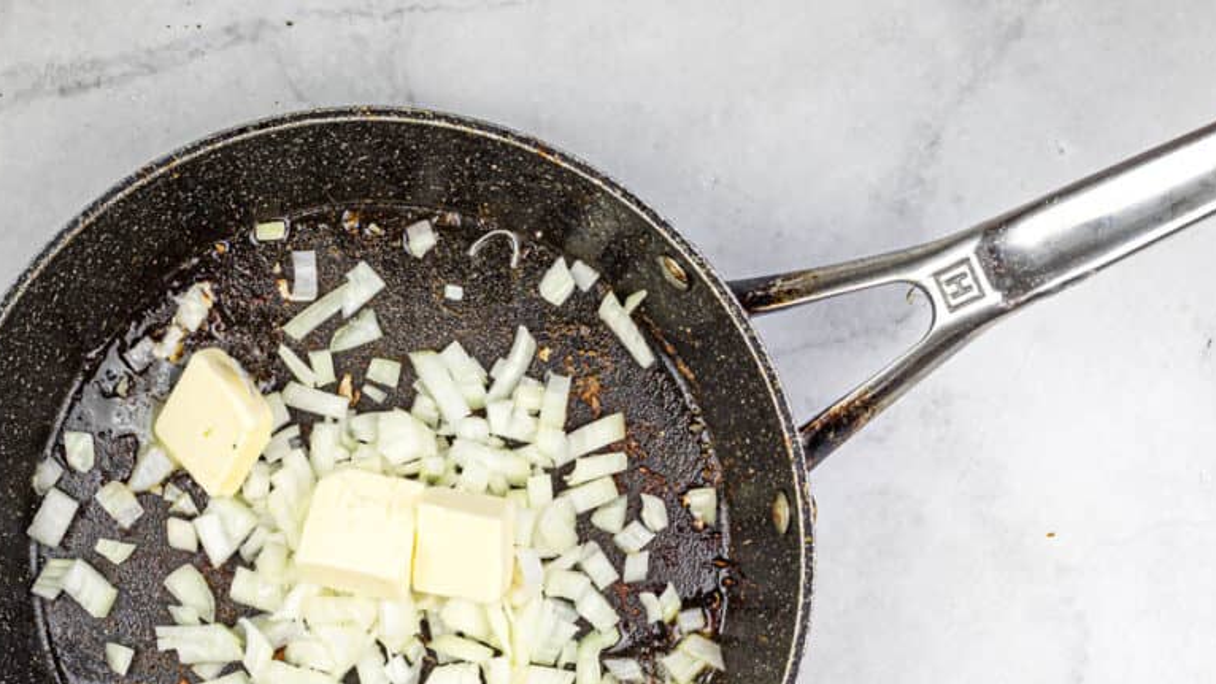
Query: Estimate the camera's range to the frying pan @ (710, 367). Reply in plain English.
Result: That's 582 millimetres.
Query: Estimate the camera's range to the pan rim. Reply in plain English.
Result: That's 543 millimetres.
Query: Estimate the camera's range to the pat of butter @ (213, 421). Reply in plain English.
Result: That's 554 millimetres.
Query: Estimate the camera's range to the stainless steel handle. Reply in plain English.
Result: That's 507 millimetres.
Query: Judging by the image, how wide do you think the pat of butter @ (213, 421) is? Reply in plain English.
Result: roughly 36 millimetres
